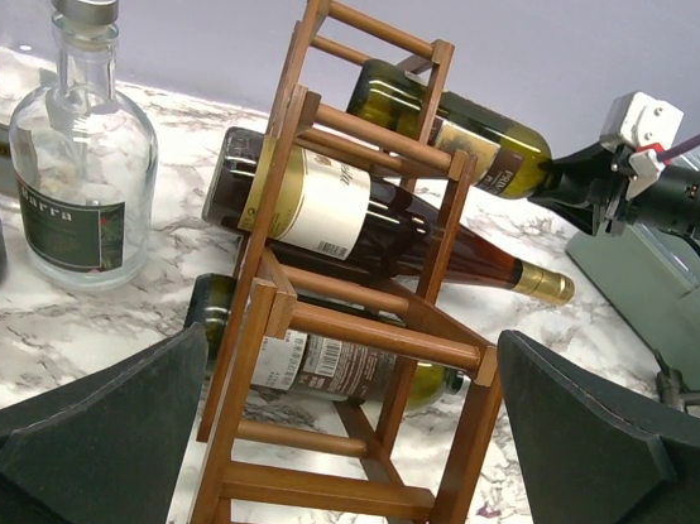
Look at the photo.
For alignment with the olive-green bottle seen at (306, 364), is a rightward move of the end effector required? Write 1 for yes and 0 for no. 0
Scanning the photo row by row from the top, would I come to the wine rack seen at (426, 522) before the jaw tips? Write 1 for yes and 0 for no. 0.
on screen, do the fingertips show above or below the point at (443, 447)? Above.
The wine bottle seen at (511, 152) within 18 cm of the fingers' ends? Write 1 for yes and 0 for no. 0
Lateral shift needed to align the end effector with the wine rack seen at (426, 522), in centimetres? Right by 3.5 cm.
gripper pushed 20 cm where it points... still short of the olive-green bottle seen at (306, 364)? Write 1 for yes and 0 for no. 0
